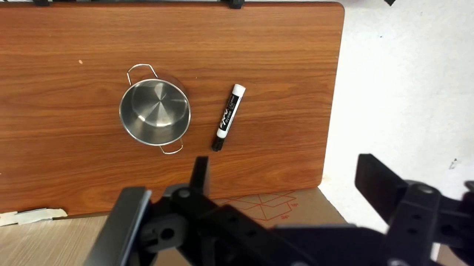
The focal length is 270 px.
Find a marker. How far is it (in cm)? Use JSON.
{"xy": [239, 89], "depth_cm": 43.6}
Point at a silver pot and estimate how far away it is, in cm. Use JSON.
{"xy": [155, 108], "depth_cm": 43.5}
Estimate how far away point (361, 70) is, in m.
1.233
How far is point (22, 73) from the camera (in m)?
0.384
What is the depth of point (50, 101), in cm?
40.5
